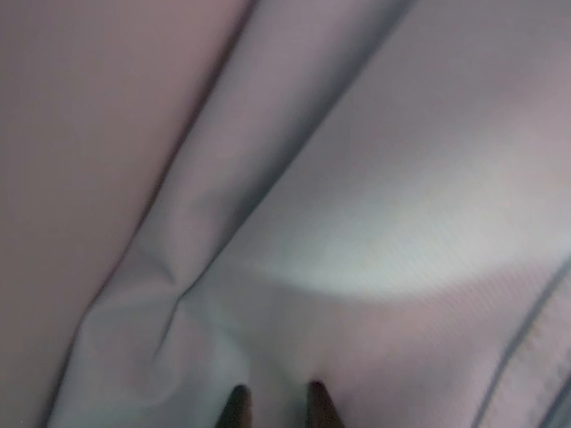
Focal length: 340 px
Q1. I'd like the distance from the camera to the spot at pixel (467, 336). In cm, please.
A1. 9.4 cm

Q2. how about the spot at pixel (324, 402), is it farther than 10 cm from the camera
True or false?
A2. false

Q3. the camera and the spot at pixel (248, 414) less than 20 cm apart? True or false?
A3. true

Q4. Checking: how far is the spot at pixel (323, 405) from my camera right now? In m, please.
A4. 0.083 m

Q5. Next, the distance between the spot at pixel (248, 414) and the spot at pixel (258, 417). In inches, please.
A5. 0.6 in

